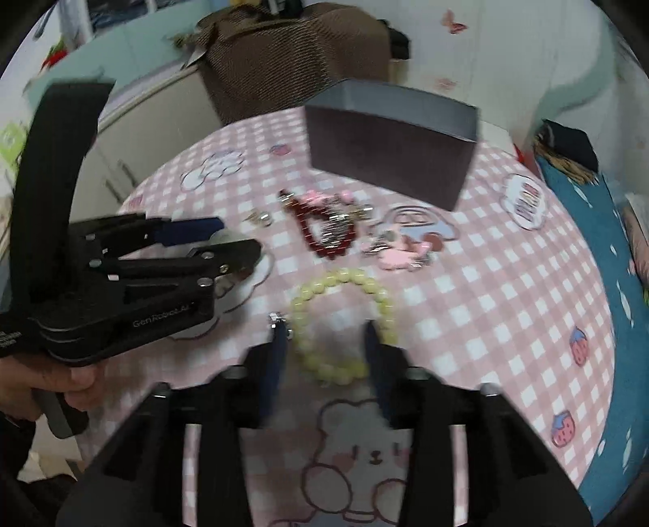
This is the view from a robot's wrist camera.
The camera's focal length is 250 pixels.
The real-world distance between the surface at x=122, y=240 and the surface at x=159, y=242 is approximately 2.8 cm.
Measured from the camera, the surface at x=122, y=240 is 12.2 cm away.
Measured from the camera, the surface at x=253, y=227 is 19.2 cm away.
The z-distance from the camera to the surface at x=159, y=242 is 14.6 cm.
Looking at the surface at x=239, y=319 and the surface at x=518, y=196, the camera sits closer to the surface at x=239, y=319.
